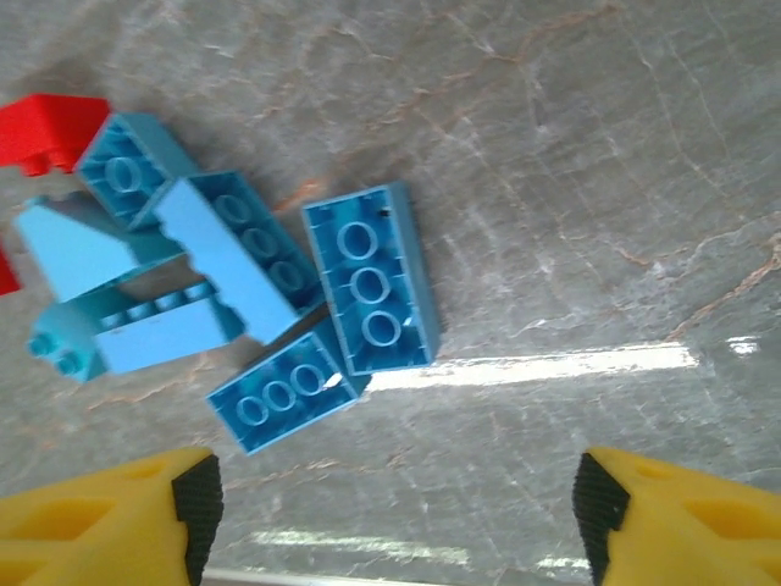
### With sorted(objs, key=lambda o: -o.x), would the light blue brick at pixel (237,244) appear before or after a detection at the image's centre column?
After.

### In a coordinate system for this image where y increases upward, would the light blue brick at pixel (237,244) get a lower y value than the small light-blue studded plastic brick at pixel (299,385)?
No.

### Which side edge of the image, left or right, would the light blue brick at pixel (237,244) reach if pushed sideways along the longest route out?
Right.

